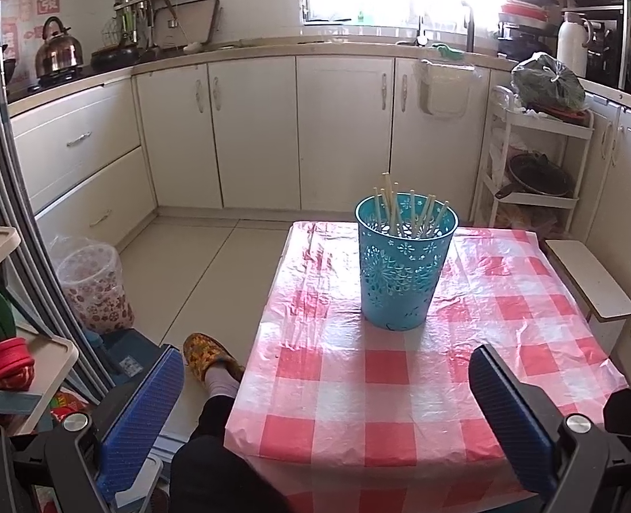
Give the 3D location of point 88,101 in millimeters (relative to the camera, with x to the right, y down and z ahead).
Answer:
(-868, -581, 1052)

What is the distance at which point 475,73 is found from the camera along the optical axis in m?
1.001

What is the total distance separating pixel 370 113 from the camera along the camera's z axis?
4.176 feet

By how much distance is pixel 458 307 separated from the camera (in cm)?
52.4

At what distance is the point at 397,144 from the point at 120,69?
1.213m

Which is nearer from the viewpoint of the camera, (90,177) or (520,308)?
(520,308)

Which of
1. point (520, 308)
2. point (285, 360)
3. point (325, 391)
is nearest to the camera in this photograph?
point (325, 391)

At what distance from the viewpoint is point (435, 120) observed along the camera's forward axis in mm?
1236

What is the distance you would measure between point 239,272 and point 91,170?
72.9 cm

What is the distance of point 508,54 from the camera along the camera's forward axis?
1314 millimetres

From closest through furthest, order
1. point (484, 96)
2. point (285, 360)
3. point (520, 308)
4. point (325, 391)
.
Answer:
point (325, 391) → point (285, 360) → point (520, 308) → point (484, 96)

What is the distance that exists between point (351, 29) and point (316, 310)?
5.373 ft

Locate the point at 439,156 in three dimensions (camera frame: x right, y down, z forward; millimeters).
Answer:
(496, -397, 1317)

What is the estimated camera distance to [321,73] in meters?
1.215

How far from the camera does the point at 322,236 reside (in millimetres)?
694

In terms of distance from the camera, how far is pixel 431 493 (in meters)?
0.343

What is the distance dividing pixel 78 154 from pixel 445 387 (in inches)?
53.36

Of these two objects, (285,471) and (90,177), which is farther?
(90,177)

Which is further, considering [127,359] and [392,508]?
[127,359]

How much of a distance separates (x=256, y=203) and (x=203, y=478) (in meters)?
1.352

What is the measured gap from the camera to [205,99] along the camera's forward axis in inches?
52.25

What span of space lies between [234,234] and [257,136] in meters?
0.451

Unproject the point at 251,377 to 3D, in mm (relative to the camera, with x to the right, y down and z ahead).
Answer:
(-79, 150, 417)
